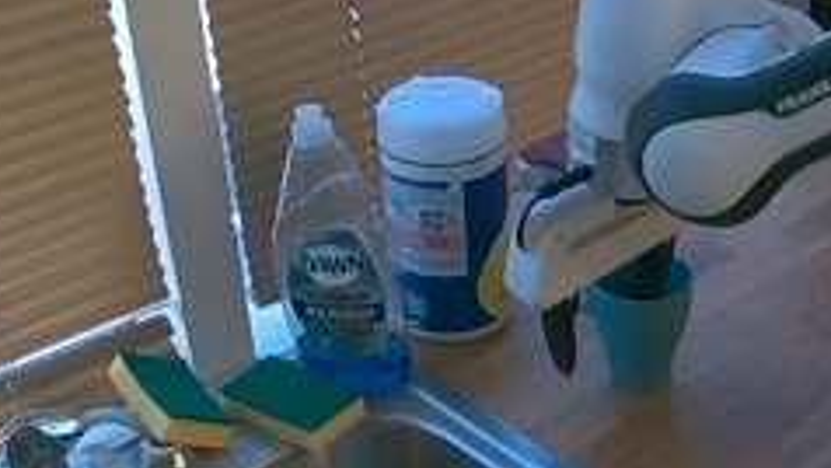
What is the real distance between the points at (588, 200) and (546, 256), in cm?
5.0
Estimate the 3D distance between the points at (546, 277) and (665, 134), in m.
0.188
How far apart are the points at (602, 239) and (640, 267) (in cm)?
11.0
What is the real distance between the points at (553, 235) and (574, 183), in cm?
4.0
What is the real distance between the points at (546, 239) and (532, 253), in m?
0.017
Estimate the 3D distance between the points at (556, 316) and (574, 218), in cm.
10.7
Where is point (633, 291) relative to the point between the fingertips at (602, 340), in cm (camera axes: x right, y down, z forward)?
2.6, -3.9, 1.1
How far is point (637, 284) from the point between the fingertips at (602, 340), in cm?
5.3
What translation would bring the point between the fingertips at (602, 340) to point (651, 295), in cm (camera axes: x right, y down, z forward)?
3.9, -3.6, -0.3
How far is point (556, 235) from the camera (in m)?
0.971
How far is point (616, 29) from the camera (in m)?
0.912
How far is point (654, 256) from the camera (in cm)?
110.0
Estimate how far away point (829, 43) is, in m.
0.787
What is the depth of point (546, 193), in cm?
96.2
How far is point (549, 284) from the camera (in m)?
0.995
